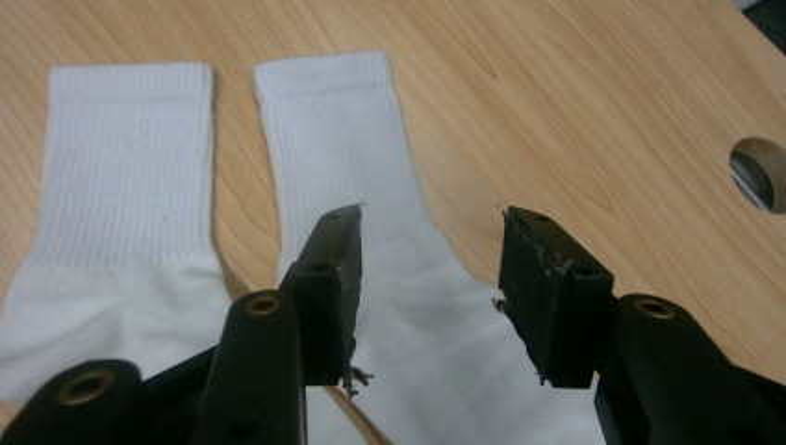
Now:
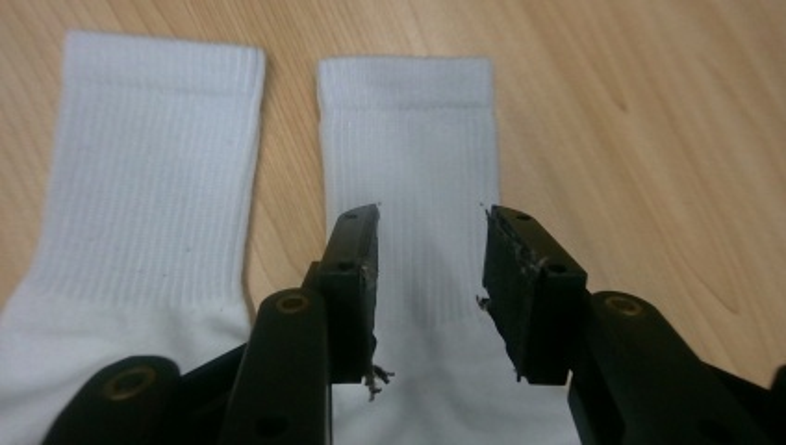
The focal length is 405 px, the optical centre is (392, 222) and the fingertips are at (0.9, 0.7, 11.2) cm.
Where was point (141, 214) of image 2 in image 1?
[122, 195]
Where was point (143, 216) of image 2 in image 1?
[124, 197]
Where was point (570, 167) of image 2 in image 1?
[461, 122]
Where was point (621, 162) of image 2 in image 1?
[501, 113]
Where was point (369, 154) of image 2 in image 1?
[303, 129]
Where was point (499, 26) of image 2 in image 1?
[388, 29]
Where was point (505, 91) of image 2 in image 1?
[401, 74]
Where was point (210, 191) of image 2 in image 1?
[177, 172]
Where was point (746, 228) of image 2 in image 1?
[605, 149]
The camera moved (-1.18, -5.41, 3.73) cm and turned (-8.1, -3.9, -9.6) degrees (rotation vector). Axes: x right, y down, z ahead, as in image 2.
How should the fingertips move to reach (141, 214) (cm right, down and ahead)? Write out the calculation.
Same point in image 1: (122, 195)
Lens distortion: small
With the camera's turn undone = (122, 195) rotated by (8.1, 3.9, 9.6) degrees = (166, 97)
Disparity in y = 97 - 214 = -117 px
Pixels from centre = 97 - 222 = -125 px
Depth = (focal length · move down - pixels from centre · move ahead) / disparity = (405 · (-5.41) - (-125) · 3.73) / (-117) = (-2191.05 - (-466.25)) / (-117) = -1724.8 / (-117) = 14.7 cm
Right of the camera = (x - centre x) · depth / focal length = (141 - 392) · 14.7 / 405 = -9.1 cm
Down from the camera = (y - centre y) · depth / focal length = (214 - 222) · 14.7 / 405 = -0.3 cm
Offset = (right, down, depth) - fingertips = (-9.1, -0.3, 14.7) - (0.9, 0.7, 11.2) = (-10.0, -1.0, 3.5) cm
Is that point where the fingertips would close? no
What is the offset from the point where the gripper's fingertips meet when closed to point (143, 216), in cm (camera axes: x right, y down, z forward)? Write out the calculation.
Same point in image 1: (124, 197)
Lens distortion: small
With the camera's turn undone = (124, 197) rotated by (8.1, 3.9, 9.6) degrees = (168, 99)
Disparity in y = 99 - 216 = -117 px
Pixels from centre = 99 - 222 = -123 px
Depth = (focal length · move down - pixels from centre · move ahead) / disparity = (405 · (-5.41) - (-123) · 3.73) / (-117) = (-2191.05 - (-458.79)) / (-117) = -1732.26 / (-117) = 14.8 cm
Right of the camera = (x - centre x) · depth / focal length = (143 - 392) · 14.8 / 405 = -9.1 cm
Down from the camera = (y - centre y) · depth / focal length = (216 - 222) · 14.8 / 405 = -0.2 cm
Offset = (right, down, depth) - fingertips = (-9.1, -0.2, 14.8) - (0.9, 0.7, 11.2) = (-10.0, -0.9, 3.6) cm
Is that point where the fingertips would close? no
